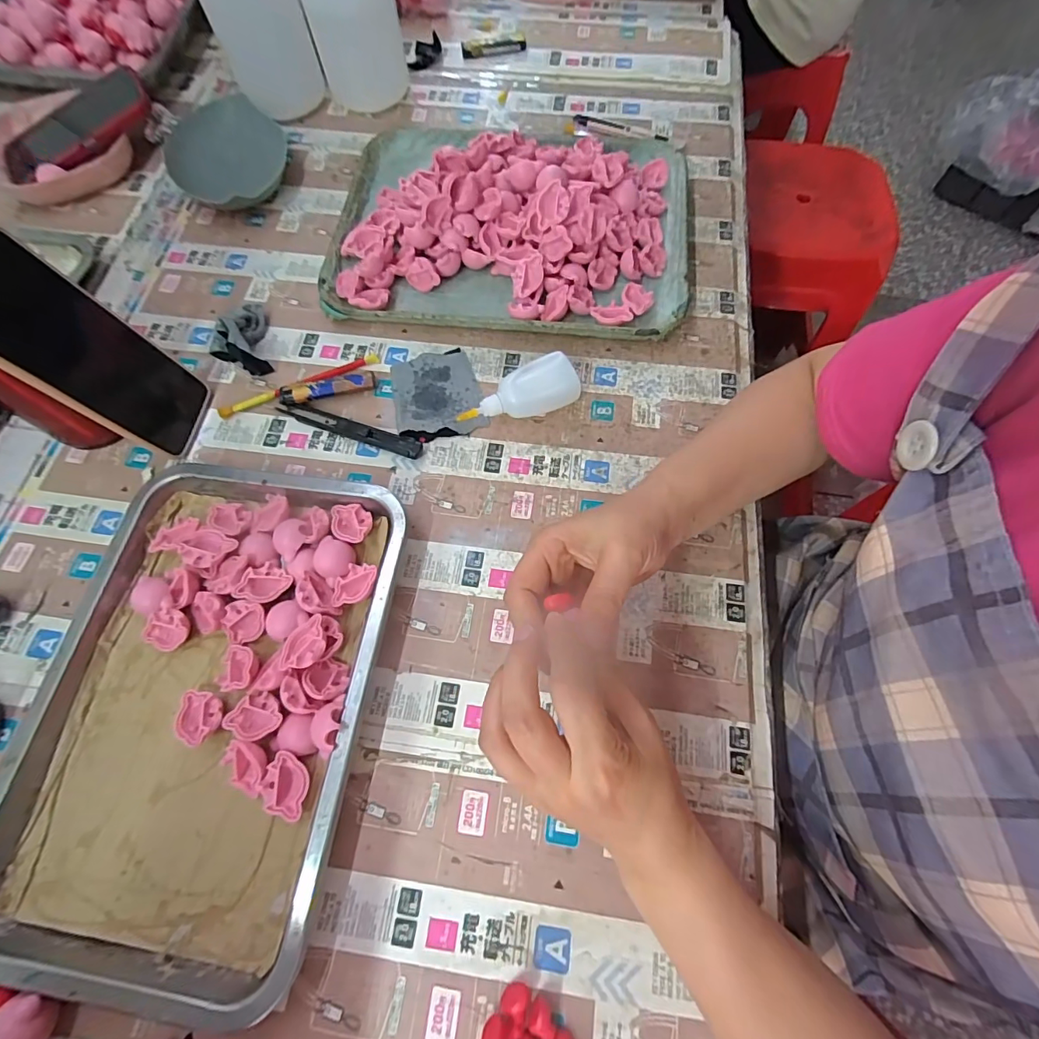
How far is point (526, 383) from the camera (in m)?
0.39
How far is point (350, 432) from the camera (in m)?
0.40
